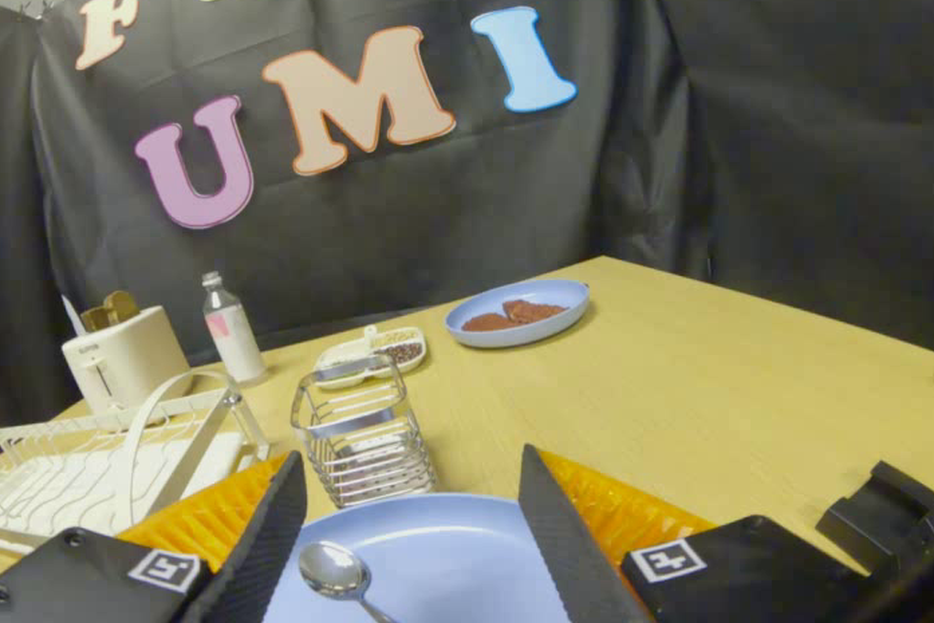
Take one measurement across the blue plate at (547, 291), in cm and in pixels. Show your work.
True size ≈ 20.5 cm
Opposite edges: (449, 331), (587, 296)
Apparent size = √((587 - 449)² + (331 - 296)²) = 142 px
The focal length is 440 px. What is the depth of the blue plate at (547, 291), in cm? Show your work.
Depth = focal length · true size / apparent size = 440 · 20.5 / 142 = 63.5 cm
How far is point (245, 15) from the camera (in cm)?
84.1
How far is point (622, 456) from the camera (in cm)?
26.3
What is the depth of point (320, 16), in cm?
85.8
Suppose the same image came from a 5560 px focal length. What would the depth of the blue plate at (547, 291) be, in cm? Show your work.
Depth = focal length · true size / apparent size = 5560 · 20.5 / 142 = 802.7 cm
